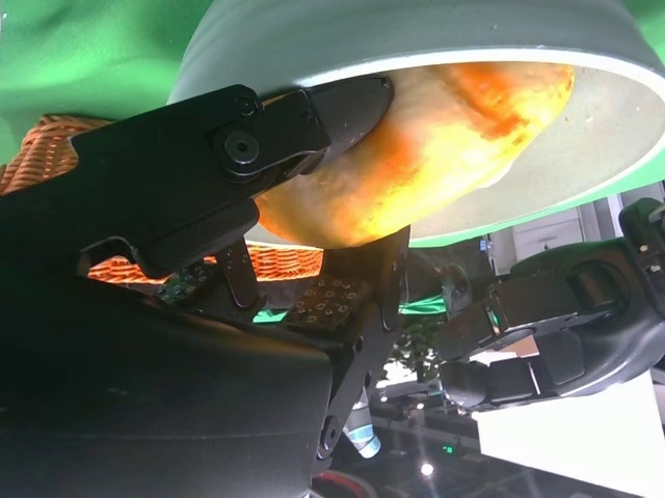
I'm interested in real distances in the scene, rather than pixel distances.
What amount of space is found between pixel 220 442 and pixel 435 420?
221.43 inches

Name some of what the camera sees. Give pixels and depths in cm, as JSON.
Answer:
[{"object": "bread", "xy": [436, 136], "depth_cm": 11.2}]

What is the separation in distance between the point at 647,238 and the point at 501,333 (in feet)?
0.311

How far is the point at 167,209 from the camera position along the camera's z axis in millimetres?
69

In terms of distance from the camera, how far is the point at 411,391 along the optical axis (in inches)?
209.88

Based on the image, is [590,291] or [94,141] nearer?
[94,141]

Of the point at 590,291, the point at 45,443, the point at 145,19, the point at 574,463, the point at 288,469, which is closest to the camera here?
the point at 45,443

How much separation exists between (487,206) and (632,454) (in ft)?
7.983

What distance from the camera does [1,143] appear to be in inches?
10.64

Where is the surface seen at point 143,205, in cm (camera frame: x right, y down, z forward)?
(-3.2, -0.7, 6.7)

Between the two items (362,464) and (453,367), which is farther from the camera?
(362,464)

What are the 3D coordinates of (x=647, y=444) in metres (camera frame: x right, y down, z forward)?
(1.474, 0.937, 1.898)

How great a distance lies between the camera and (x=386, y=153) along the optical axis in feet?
0.370

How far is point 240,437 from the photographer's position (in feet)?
0.212

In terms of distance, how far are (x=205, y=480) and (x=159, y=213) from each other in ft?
0.141

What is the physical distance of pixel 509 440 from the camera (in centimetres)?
246.6

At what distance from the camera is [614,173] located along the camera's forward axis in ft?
0.535

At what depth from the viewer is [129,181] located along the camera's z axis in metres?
0.067
